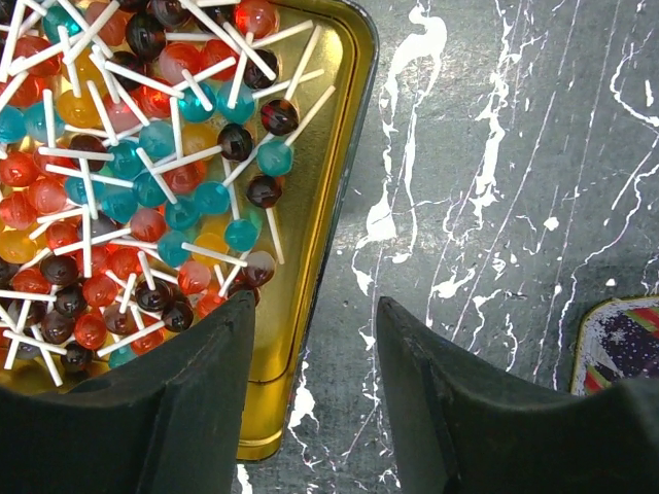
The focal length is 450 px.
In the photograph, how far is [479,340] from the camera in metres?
0.229

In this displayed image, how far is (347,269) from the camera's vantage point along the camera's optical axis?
20.9cm

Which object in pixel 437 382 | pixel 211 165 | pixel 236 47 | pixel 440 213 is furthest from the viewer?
pixel 440 213

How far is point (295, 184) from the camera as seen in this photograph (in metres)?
0.187

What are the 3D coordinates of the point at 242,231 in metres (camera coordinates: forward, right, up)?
(0.182, -0.036, 0.006)

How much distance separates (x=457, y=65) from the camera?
17.9 centimetres

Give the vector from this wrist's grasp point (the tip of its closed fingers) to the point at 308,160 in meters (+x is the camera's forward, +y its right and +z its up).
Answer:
(0.036, -0.003, 0.055)

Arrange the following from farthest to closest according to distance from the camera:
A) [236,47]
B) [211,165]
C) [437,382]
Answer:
[211,165], [236,47], [437,382]

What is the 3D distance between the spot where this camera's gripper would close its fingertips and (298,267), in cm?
5.3

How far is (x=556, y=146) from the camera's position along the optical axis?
194 mm

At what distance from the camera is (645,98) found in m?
0.189

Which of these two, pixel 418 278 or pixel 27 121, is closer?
pixel 27 121

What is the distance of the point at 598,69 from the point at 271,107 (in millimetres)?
135

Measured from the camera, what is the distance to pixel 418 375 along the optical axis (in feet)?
0.279

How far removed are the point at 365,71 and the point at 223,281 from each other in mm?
104

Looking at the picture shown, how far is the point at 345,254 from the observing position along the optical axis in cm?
20.6

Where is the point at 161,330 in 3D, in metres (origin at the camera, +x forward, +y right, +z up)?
(0.199, -0.076, -0.038)

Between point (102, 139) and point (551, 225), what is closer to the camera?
point (102, 139)

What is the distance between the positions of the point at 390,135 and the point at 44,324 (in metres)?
0.169

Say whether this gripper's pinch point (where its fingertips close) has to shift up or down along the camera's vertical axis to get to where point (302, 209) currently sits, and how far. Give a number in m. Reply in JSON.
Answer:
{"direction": "up", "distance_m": 0.035}

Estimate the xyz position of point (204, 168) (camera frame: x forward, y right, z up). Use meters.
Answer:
(0.176, -0.050, 0.031)

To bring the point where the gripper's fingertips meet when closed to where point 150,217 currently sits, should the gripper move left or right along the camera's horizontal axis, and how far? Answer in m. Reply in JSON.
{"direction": "left", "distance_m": 0.066}

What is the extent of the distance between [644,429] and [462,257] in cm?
18.3

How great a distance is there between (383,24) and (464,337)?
0.151 metres

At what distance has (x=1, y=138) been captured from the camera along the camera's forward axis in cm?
16.0

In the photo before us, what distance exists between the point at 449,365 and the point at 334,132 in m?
0.120
